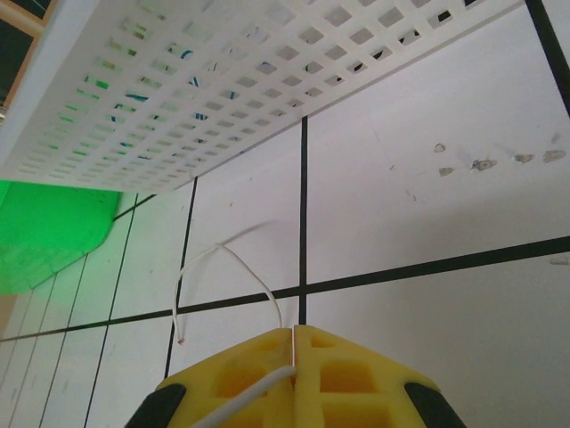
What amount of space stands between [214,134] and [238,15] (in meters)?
0.078

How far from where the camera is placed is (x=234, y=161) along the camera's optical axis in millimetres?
218

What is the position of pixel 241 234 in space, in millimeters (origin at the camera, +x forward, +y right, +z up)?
(187, -23, -9)

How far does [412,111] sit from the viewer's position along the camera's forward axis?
13.4cm

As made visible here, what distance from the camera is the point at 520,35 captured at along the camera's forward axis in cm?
11.4

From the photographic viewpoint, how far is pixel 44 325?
1.290ft

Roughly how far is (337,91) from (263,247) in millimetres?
79

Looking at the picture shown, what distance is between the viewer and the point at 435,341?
103 mm

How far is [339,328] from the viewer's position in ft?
0.416

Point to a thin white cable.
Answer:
[219,245]

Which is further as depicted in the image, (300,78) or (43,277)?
(43,277)

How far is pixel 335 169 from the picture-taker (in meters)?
0.154

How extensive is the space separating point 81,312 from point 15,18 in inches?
17.13

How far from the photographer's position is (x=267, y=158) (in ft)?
0.634

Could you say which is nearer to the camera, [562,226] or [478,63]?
[562,226]

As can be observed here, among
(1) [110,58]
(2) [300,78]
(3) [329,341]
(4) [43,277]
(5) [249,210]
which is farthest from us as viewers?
(4) [43,277]

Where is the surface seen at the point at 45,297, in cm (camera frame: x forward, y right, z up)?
(42.6, -29.2, -9.7)

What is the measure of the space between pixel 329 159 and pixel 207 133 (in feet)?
0.202
